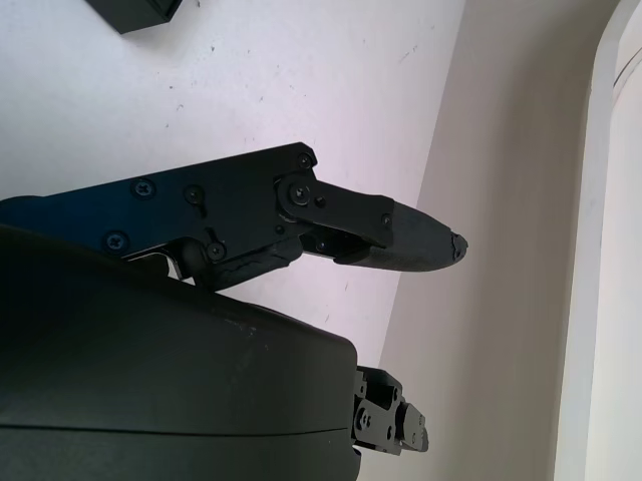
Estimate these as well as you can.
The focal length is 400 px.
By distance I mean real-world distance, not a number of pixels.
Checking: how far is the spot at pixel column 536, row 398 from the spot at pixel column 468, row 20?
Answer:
92.4 cm
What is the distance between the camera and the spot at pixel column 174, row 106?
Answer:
22.4 cm
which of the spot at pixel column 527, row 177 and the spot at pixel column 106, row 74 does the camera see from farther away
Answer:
The spot at pixel column 527, row 177
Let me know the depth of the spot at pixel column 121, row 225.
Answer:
7.1 cm
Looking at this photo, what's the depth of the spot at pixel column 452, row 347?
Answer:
68.3 cm
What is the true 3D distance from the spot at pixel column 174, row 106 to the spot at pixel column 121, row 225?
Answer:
17.8 cm
